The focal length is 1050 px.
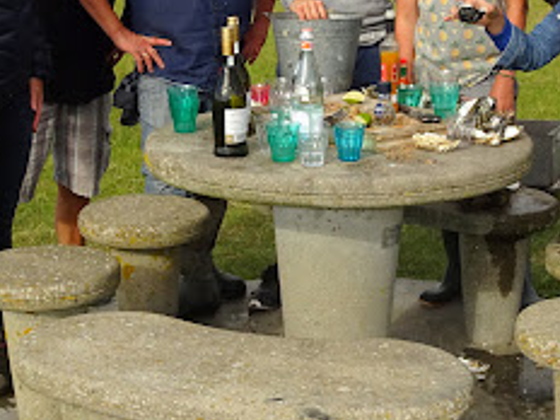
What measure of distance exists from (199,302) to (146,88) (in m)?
1.19

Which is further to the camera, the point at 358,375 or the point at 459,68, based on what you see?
the point at 459,68

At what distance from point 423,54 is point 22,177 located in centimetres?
196

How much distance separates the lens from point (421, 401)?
298 centimetres

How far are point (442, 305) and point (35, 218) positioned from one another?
331 cm

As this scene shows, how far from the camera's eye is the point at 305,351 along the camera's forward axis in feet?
10.9

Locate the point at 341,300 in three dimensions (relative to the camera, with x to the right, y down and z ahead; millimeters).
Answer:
(247, 358, 4178)

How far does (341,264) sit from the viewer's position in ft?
13.5

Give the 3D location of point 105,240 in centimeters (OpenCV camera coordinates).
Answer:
(-76, 13, 468)

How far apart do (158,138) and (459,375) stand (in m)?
1.71

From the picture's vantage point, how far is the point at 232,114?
380cm

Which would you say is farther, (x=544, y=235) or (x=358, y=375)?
(x=544, y=235)

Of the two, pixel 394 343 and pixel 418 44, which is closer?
pixel 394 343

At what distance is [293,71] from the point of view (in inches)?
172

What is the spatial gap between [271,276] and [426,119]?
1.79 metres

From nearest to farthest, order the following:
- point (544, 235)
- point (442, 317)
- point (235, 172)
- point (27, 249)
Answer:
point (235, 172), point (27, 249), point (442, 317), point (544, 235)

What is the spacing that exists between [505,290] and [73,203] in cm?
245

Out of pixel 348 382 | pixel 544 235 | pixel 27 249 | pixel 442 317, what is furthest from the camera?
pixel 544 235

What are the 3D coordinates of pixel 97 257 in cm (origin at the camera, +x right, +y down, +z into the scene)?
(-73, 19, 428)

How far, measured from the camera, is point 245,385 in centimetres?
305

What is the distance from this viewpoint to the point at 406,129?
4.30m

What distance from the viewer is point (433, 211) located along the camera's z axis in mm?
4931

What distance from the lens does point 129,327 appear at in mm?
3497
